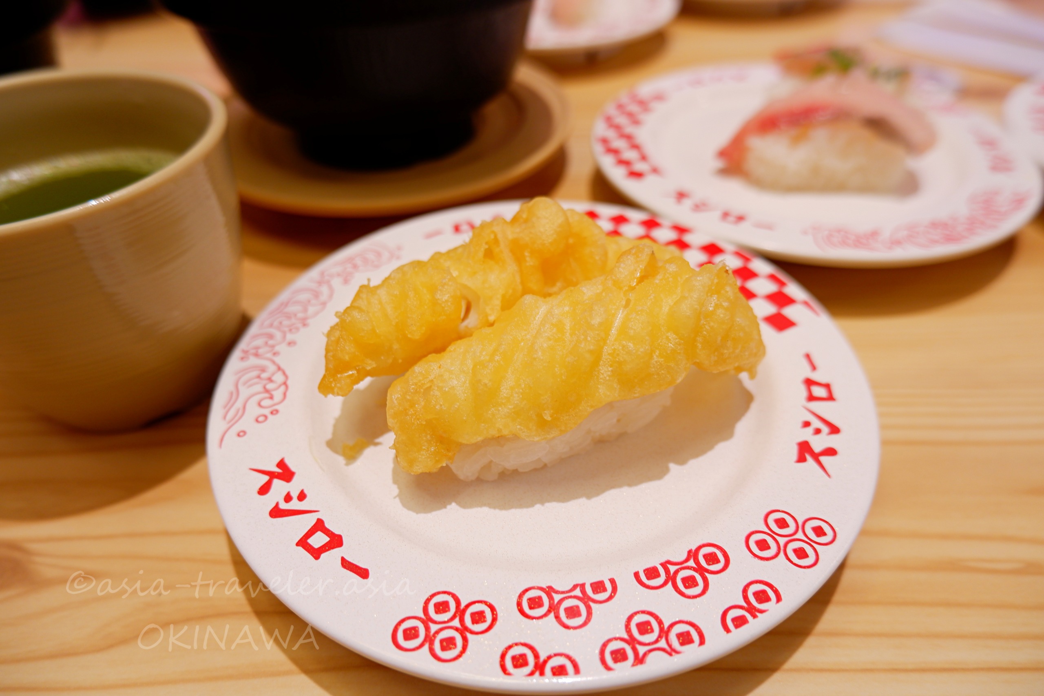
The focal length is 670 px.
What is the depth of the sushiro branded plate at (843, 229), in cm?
24.7
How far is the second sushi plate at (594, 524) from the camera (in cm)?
16.6
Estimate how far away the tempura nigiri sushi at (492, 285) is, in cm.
16.2
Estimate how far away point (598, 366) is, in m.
0.13
